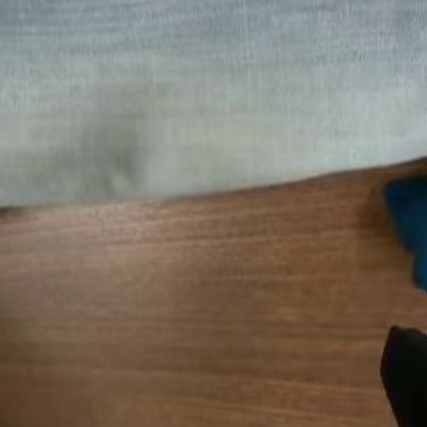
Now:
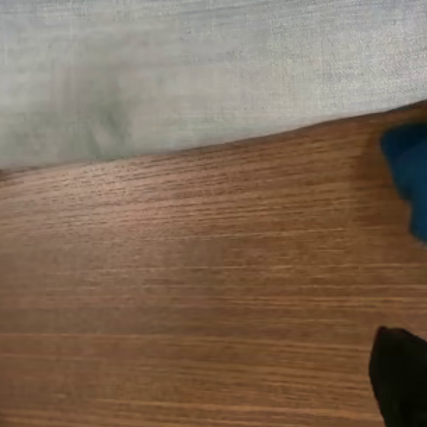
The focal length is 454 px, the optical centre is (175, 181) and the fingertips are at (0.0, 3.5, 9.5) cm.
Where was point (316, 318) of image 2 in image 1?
[321, 361]
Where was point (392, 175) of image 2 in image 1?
[395, 225]
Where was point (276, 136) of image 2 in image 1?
[285, 184]
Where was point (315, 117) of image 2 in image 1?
[322, 169]
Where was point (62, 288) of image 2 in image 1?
[70, 322]
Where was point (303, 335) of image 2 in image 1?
[309, 378]
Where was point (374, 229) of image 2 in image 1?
[378, 276]
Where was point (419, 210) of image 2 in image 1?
[422, 258]
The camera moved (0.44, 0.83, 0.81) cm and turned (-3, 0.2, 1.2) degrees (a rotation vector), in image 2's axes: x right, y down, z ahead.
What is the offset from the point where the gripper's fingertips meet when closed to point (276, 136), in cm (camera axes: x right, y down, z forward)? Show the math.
In image 1: (285, 184)
Lens distortion: small
With the camera's turn undone = (285, 184) rotated by (3, -0.2, -1.2) degrees = (283, 158)
Shift in y = 158 − 136 = 22 px
Pixels from centre = 158 − 181 = -23 px
Depth = (focal length × move down − pixels from centre × move ahead) / shift = (454 × 0.83 − (-23) × 0.81) / 22 = (376.82 − (-18.63)) / 22 = 395.45 / 22 = 18.0 cm
Right of the camera = (x − centre x) × depth / focal length = (276 − 175) × 18.0 / 454 = 4.0 cm
Down from the camera = (y − centre y) × depth / focal length = (136 − 181) × 18.0 / 454 = -1.8 cm
From the fingertips = (right, down, depth) − fingertips = (4.0, -1.8, 18.0) − (0.0, 3.5, 9.5) = (4.0, -5.3, 8.5) cm
Between the fingers? no
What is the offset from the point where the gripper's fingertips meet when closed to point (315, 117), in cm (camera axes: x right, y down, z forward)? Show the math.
In image 1: (322, 169)
Lens distortion: small
With the camera's turn undone = (322, 169) rotated by (3, -0.2, -1.2) degrees = (320, 142)
Shift in y = 142 − 117 = 25 px
Pixels from centre = 142 − 181 = -39 px
Depth = (focal length × move down − pixels from centre × move ahead) / shift = (454 × 0.83 − (-39) × 0.81) / 25 = (376.82 − (-31.59)) / 25 = 408.41 / 25 = 16.3 cm
Right of the camera = (x − centre x) × depth / focal length = (315 − 175) × 16.3 / 454 = 5.0 cm
Down from the camera = (y − centre y) × depth / focal length = (117 − 181) × 16.3 / 454 = -2.3 cm
From the fingertips = (right, down, depth) − fingertips = (5.0, -2.3, 16.3) − (0.0, 3.5, 9.5) = (5.0, -5.8, 6.8) cm
Between the fingers? no
